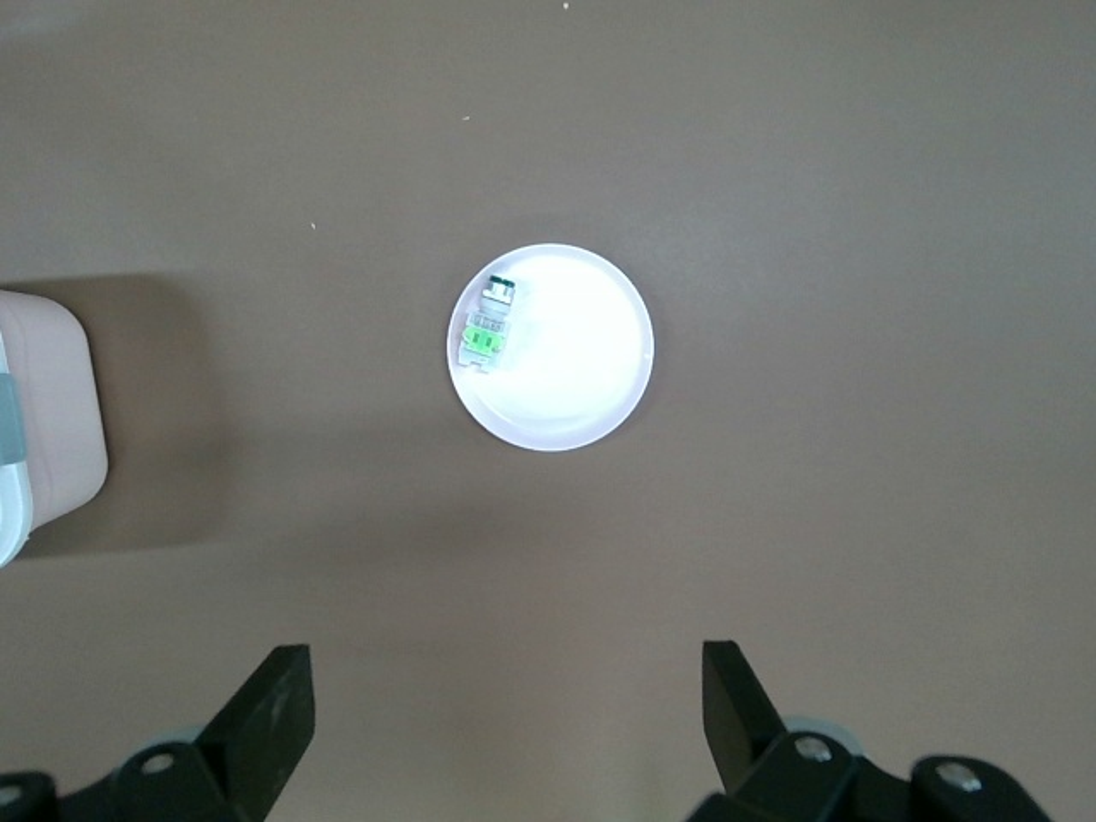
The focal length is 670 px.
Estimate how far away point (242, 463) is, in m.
0.62
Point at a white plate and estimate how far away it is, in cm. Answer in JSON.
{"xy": [569, 381], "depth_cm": 61.0}
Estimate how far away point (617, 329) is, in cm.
60.3
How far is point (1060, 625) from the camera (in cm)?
64.3
